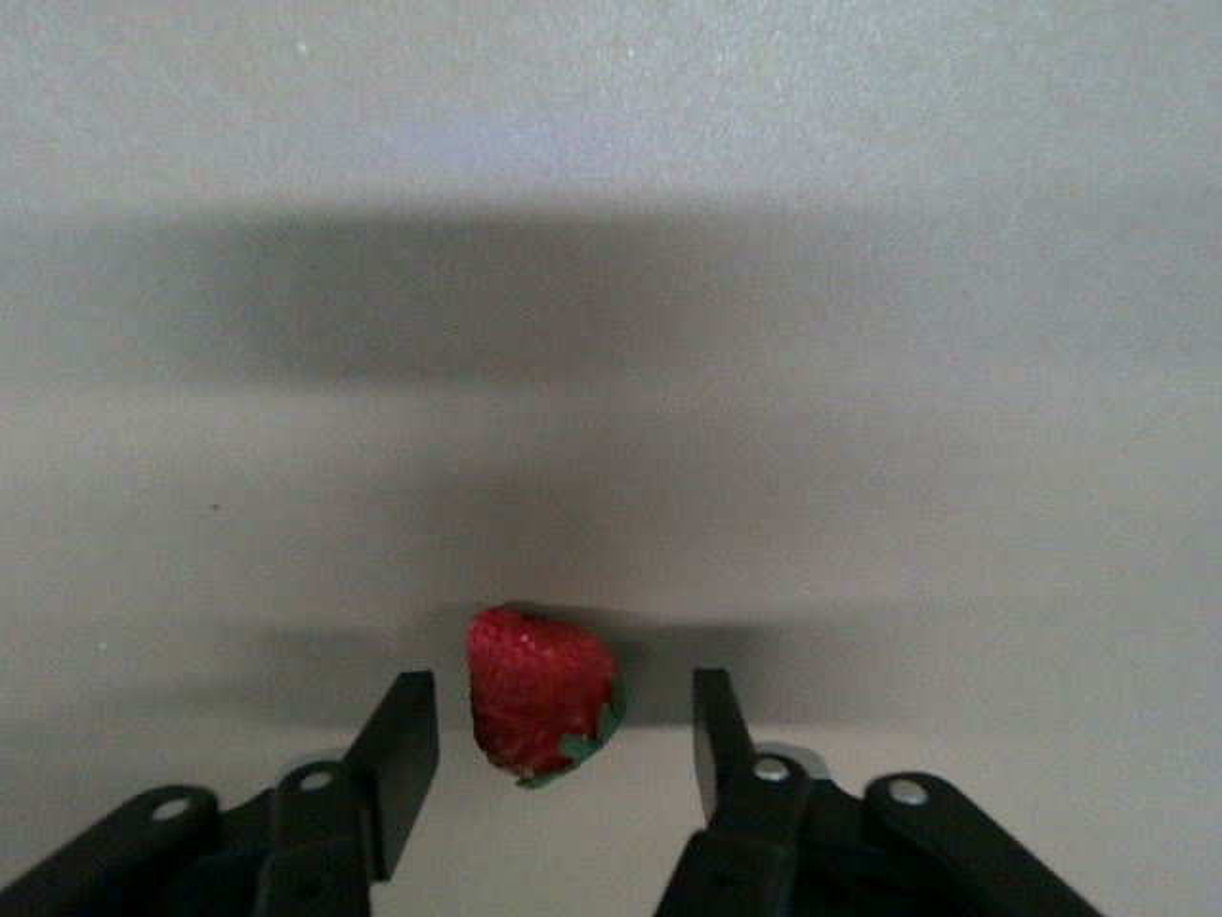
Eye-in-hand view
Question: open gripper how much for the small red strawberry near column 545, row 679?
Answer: 1.2 inches

